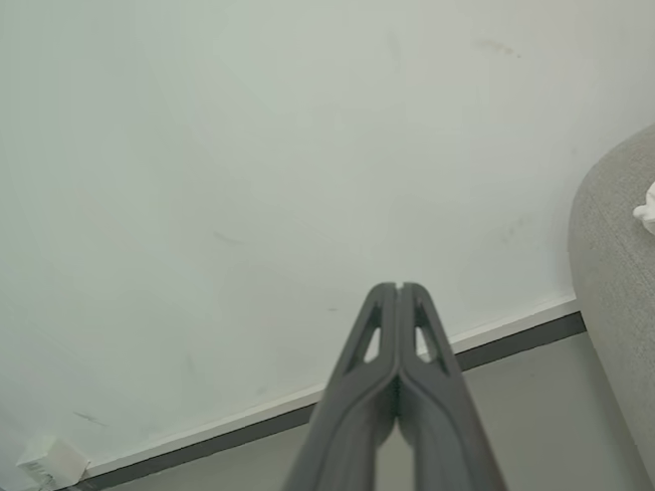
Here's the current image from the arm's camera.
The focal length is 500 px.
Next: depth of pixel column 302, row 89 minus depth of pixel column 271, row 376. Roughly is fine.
-255 millimetres.
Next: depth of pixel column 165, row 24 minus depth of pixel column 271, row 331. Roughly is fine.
-212 millimetres.
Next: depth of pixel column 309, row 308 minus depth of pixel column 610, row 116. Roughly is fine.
220 millimetres.
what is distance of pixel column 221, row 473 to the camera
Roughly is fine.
905 millimetres.
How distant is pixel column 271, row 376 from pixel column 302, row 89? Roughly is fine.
480 millimetres.
